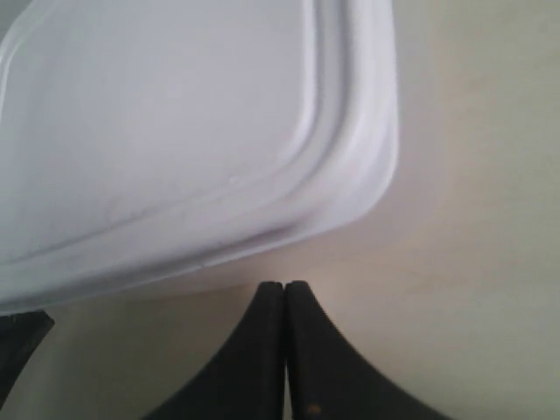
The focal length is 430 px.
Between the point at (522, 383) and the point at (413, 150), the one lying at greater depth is the point at (413, 150).
